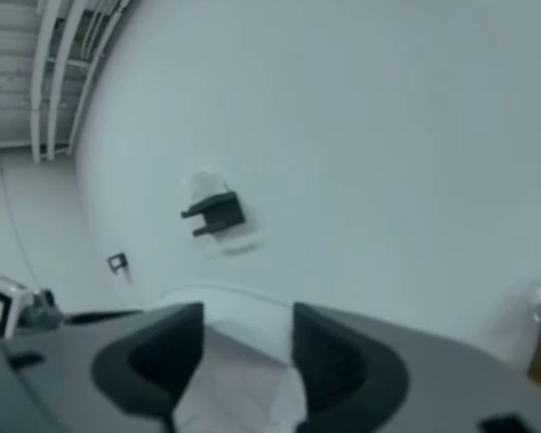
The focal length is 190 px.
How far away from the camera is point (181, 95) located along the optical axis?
586 mm

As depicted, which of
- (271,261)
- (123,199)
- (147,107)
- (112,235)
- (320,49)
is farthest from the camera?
(112,235)

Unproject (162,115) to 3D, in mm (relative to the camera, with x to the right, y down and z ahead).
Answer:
(-433, -412, 657)

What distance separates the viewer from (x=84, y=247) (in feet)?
5.31

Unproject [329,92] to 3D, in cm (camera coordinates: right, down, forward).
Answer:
(13.6, -26.9, 37.9)

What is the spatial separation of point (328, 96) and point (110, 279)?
231.7 centimetres

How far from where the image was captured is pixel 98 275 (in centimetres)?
164.9

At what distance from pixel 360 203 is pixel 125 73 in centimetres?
132.4

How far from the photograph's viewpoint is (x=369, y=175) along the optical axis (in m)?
0.38

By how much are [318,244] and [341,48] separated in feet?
1.50

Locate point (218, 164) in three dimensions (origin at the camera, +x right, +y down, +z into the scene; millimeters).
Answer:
(-156, -159, 567)

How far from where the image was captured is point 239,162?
0.53 meters

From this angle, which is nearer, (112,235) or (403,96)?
(403,96)

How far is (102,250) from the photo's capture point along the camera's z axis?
1479 mm

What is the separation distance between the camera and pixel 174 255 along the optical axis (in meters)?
0.79

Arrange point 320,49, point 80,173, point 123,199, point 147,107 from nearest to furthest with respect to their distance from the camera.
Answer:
1. point 320,49
2. point 147,107
3. point 123,199
4. point 80,173

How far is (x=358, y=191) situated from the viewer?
0.40 m

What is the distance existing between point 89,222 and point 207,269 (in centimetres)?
195.7

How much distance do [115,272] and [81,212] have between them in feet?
4.40

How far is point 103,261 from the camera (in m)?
1.54

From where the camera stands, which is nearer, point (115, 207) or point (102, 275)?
point (115, 207)

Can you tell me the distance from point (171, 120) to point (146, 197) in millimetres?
401

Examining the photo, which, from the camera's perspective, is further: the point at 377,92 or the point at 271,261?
the point at 271,261
